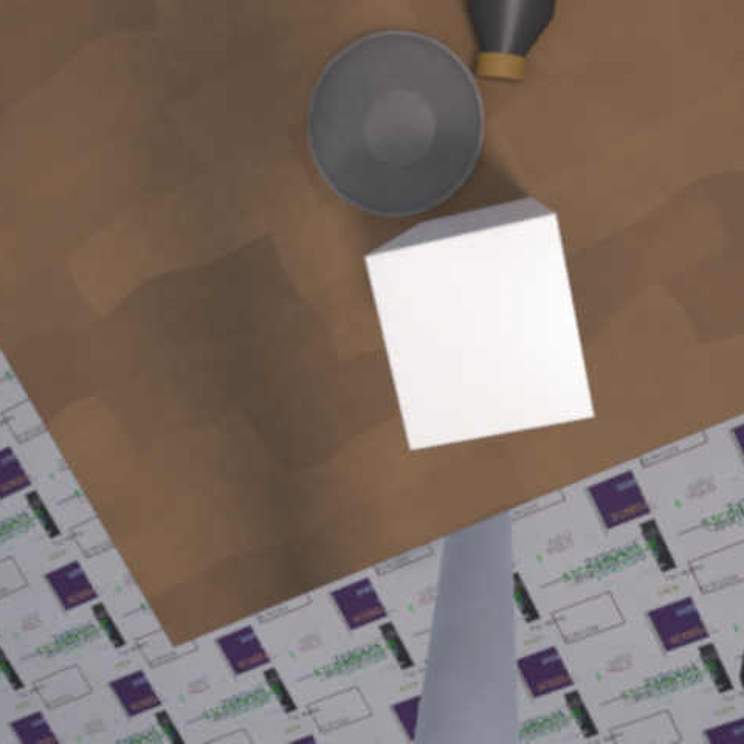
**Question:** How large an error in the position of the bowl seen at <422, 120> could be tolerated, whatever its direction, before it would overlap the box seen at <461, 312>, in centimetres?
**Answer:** 0.8

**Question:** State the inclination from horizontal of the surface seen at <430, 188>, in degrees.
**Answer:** 43

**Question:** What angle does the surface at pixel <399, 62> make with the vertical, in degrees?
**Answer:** 51

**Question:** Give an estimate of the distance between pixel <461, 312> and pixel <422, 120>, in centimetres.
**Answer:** 26.6

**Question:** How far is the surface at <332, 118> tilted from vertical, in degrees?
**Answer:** 49

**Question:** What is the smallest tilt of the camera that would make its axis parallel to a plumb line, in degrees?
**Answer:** 16

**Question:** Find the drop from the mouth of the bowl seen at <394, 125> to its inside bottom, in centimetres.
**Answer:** 2.8

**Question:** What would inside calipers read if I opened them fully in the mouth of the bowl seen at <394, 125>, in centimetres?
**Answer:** 10.9

